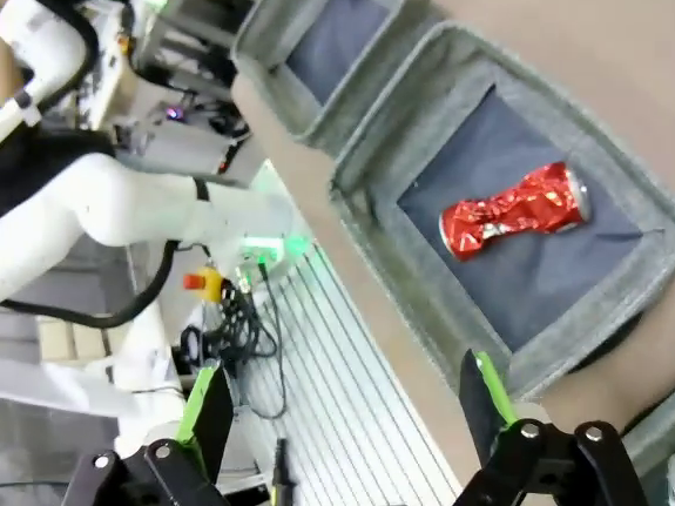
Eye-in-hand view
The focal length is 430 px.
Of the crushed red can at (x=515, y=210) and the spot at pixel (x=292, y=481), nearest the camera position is the crushed red can at (x=515, y=210).
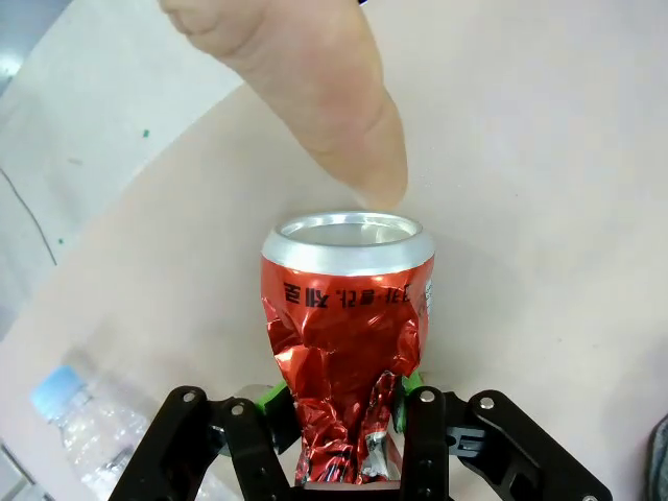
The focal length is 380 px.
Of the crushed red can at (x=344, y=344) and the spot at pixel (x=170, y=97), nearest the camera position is the crushed red can at (x=344, y=344).
